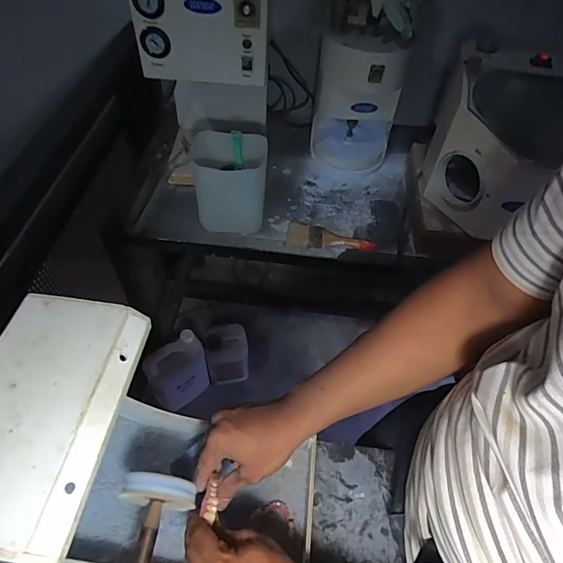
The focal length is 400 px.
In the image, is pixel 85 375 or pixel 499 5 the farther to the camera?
pixel 499 5

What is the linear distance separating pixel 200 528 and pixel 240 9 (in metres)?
0.79

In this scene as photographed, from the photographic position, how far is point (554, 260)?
319 millimetres

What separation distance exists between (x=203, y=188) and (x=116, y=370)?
21.36 inches

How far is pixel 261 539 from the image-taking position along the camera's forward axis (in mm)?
419

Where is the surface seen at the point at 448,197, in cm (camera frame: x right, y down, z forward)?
(34.4, -17.2, 82.6)

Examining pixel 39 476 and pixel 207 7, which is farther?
pixel 207 7

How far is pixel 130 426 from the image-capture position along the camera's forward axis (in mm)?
588

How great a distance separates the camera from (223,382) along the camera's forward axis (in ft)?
4.58

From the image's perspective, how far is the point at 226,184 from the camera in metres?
0.80

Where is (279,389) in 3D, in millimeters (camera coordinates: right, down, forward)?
(-8, 398, 1480)

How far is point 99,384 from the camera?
31.4 cm

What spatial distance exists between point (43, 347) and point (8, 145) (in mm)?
832

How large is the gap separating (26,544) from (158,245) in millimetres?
682

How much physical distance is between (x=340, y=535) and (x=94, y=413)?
410 mm

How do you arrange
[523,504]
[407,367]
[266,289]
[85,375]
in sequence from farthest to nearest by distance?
[266,289], [407,367], [85,375], [523,504]

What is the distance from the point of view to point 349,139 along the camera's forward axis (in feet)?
3.53

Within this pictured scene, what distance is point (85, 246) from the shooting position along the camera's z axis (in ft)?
3.07

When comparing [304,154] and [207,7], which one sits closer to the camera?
[207,7]

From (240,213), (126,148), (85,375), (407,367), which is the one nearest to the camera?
(85,375)

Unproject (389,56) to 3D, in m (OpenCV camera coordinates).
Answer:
(0.221, -0.461, 0.824)

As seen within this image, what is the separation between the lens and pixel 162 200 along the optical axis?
2.987ft

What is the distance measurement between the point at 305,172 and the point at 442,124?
34.2 cm
